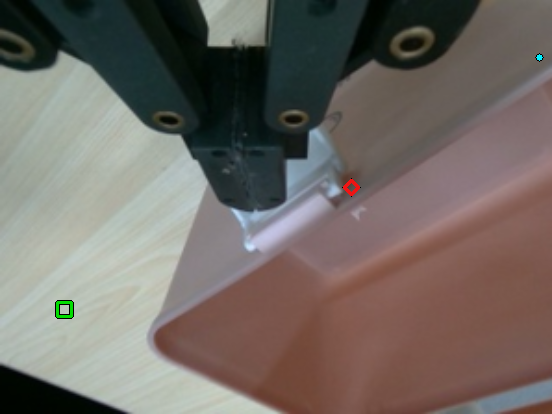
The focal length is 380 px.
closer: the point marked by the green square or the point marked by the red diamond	point marked by the red diamond
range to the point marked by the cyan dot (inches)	3.5
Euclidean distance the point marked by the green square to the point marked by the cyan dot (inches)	17.4
